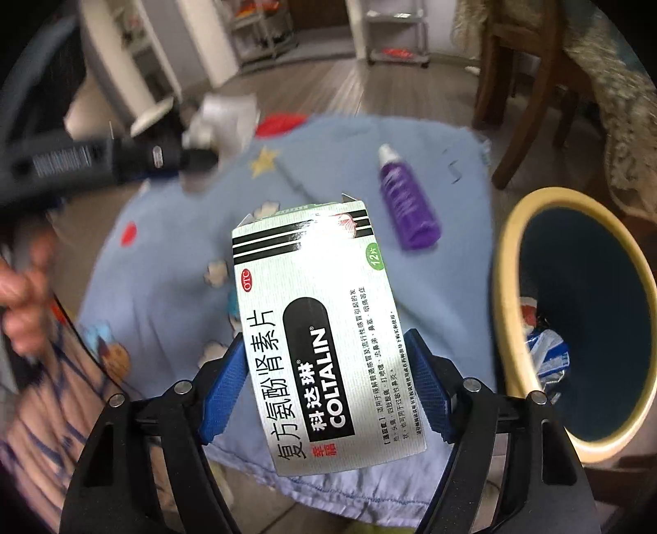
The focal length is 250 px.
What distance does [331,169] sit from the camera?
0.26 m

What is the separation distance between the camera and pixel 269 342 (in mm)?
101

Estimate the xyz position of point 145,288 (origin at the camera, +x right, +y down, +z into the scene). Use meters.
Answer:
(-0.211, 0.020, 0.234)

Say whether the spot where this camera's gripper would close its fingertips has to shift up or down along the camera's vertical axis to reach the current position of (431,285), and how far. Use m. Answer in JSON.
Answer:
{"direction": "up", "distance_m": 0.026}

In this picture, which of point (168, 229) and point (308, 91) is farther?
point (308, 91)

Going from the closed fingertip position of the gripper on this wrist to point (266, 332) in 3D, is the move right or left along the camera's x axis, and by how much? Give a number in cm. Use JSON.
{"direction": "left", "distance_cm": 2.7}

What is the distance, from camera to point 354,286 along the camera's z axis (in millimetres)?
108

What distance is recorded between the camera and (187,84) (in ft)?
4.72

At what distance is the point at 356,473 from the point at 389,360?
0.10 meters

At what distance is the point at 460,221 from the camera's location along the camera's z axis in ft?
0.66

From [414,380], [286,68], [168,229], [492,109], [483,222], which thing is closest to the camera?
[414,380]

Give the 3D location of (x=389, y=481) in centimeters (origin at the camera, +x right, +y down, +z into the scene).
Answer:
(3.9, 13.6, 11.8)

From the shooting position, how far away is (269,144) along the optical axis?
1.031ft

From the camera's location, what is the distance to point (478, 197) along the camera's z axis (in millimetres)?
211

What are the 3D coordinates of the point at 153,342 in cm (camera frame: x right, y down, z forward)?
(-17.2, 7.0, 19.7)

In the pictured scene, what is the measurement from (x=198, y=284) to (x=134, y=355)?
0.352 ft

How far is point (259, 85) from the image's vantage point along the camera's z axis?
1172 mm

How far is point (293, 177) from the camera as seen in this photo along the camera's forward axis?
0.27 metres

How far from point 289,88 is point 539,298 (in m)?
1.32

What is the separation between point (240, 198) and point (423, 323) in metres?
0.24

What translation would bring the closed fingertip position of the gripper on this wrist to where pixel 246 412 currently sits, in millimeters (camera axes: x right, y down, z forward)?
(-62, 67, 28)

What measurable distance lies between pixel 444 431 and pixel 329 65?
5.535 ft

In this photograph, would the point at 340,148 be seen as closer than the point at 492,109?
Yes

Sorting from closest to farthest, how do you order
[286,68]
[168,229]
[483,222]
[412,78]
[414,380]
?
[414,380], [483,222], [168,229], [412,78], [286,68]

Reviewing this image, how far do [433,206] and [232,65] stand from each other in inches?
91.24

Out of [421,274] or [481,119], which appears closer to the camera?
[421,274]

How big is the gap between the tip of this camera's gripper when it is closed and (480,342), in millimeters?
107
